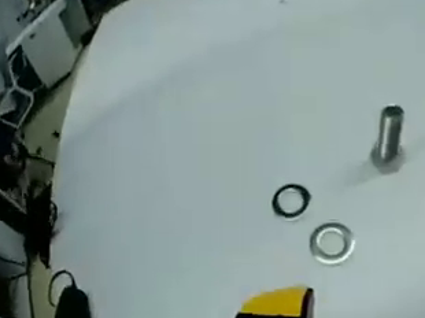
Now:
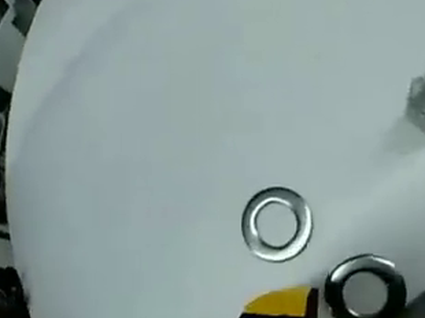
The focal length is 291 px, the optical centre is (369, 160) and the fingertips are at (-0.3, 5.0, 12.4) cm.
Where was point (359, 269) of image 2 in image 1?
[330, 231]
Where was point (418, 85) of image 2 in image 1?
[376, 144]
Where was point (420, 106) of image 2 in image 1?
[376, 155]
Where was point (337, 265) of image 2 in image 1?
[320, 229]
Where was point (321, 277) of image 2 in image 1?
[310, 234]
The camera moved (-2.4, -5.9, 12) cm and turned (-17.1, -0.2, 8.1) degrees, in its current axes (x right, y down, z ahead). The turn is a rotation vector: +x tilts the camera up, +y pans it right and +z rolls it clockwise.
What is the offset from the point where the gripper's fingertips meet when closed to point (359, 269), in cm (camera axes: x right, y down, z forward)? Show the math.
Match in image 1: (330, 231)
Lens distortion: small
With the camera's turn undone = (330, 231) rotated by (17.1, 0.2, -8.1) degrees = (336, 148)
Parallax in y = 148 - 269 = -121 px
Pixels from centre = 148 - 160 = -12 px
Depth = (focal length * move down - pixels from centre * move ahead) / parallax = (291 * (-5.9) - (-12) * 12) / (-121) = (-1716.9 - (-144)) / (-121) = -1572.9 / (-121) = 13.0 cm
Right of the camera ~ -0.5 cm
Down from the camera ~ 5.2 cm
Offset = (right, down, depth) - fingertips = (-0.5, 5.2, 13.0) - (-0.3, 5.0, 12.4) = (-0.2, 0.2, 0.6) cm
If I closed now, would that point be between the fingertips? maybe
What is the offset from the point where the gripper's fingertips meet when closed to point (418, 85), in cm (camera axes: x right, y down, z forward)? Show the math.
Match in image 1: (376, 144)
Lens distortion: small
With the camera's turn undone = (376, 144) rotated by (17.1, 0.2, -8.1) degrees = (369, 52)
Parallax in x = 369 - 418 = -49 px
Pixels from centre = 369 - 369 = 0 px
Depth = (focal length * move right - pixels from centre * move ahead) / parallax = (291 * (-2.4) - 0 * 12) / (-49) = (-698.4 - 0) / (-49) = -698.4 / (-49) = 14.3 cm
Right of the camera ~ 2.5 cm
Down from the camera ~ -3.8 cm
Offset = (right, down, depth) - fingertips = (2.5, -3.8, 14.3) - (-0.3, 5.0, 12.4) = (2.8, -8.8, 1.9) cm
If I closed now, would that point be between the fingertips? no
